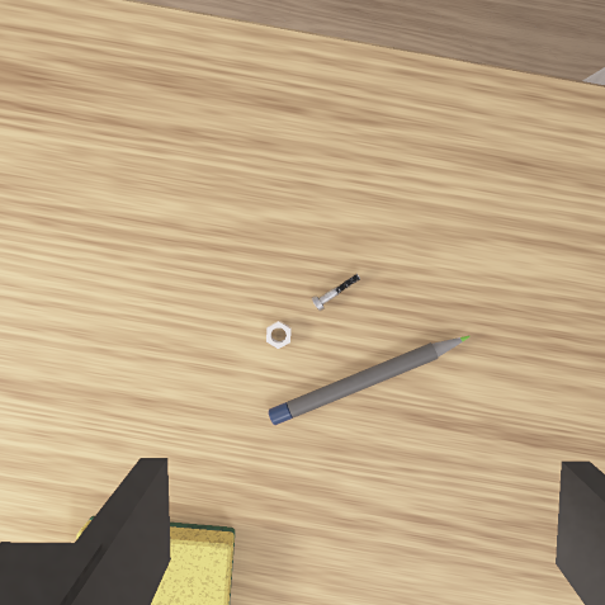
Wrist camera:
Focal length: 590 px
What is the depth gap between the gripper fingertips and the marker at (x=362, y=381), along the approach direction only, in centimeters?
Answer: approximately 26.3 centimeters
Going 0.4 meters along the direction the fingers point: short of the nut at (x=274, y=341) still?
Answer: no
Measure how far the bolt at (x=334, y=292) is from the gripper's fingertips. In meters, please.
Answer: approximately 0.268 meters
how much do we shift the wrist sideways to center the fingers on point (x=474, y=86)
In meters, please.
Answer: right by 0.093 meters
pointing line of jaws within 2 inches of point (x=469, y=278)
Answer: no
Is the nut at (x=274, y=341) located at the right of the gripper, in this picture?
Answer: no
